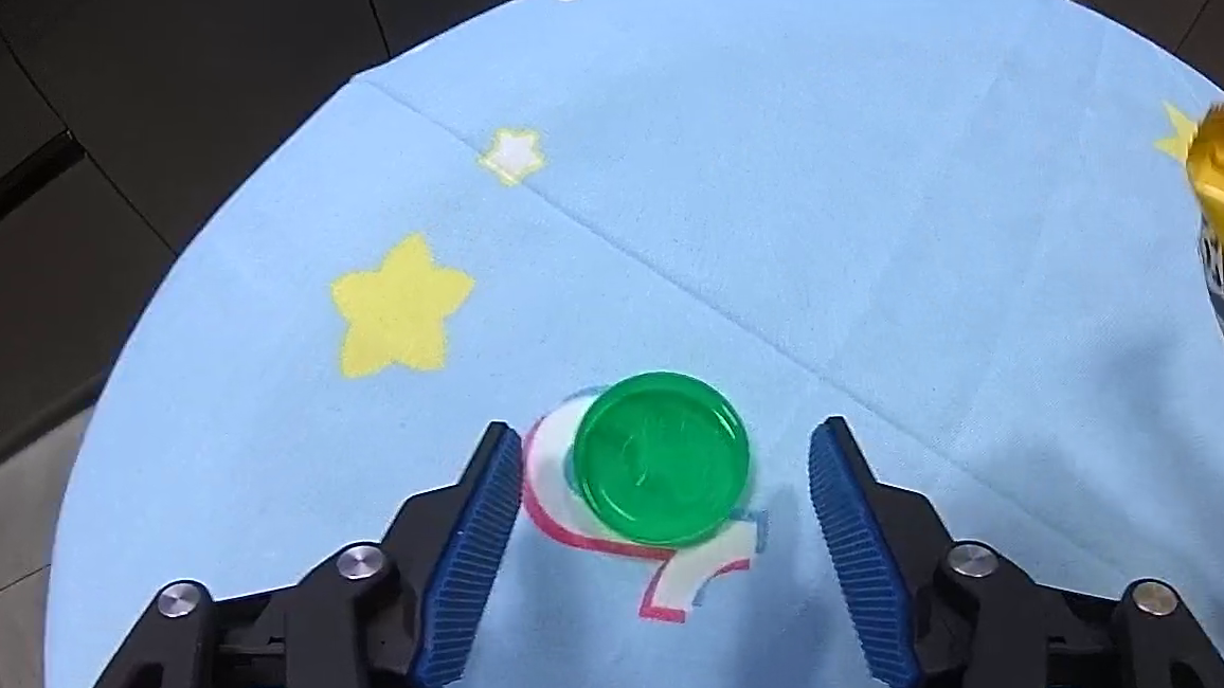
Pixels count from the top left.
(1) Could a parallel gripper set to 2.1 cm close around the green bottle cap at (660, 446)? Yes or no?
Solution: no
(2) For this image, determine the depth of the green bottle cap at (660, 446). Round it.
Solution: about 14 cm
